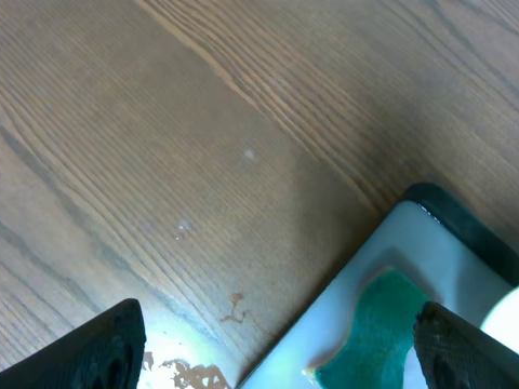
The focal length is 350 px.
* **forward fingertip travel left to the green sponge:** 0.12 m
* **the green sponge left/right from fingers:** Right by 0.07 m
* **Up or down in image to aim the jaws at the green sponge:** Down
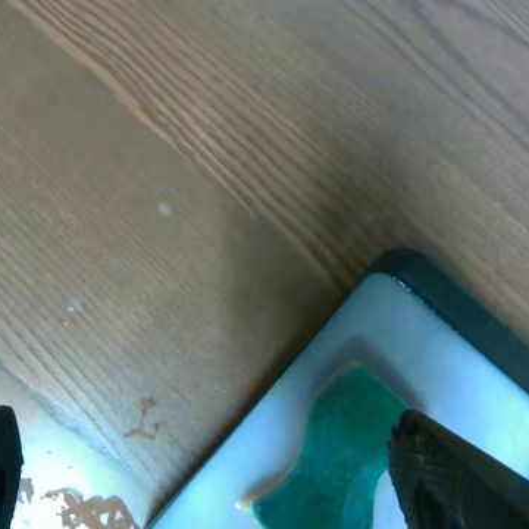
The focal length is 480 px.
* **forward fingertip travel left to the green sponge:** 0.12 m
* **the green sponge left/right from fingers:** Right by 0.07 m
* **Up or down in image to aim the jaws at the green sponge:** Down
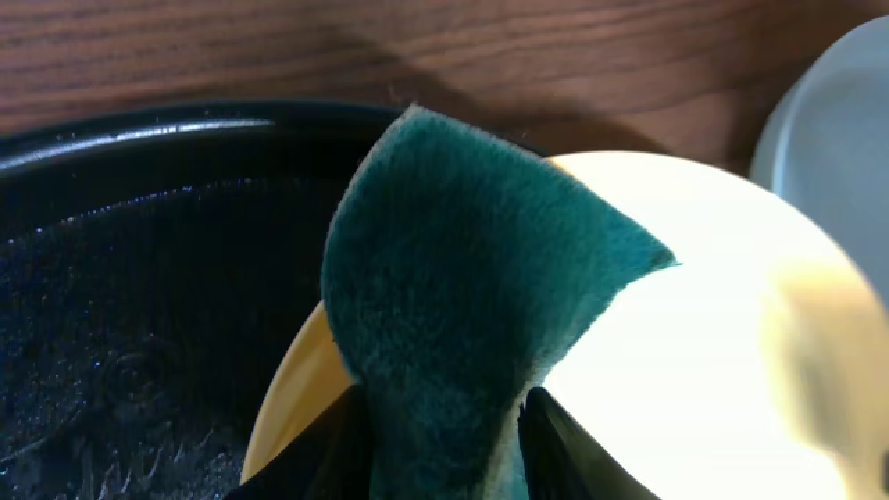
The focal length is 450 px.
* **forward fingertip travel left to the round black tray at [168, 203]:** 0.04 m
* **the round black tray left/right from fingers:** Left by 0.07 m
* **Up or down in image to aim the jaws at the round black tray:** Up
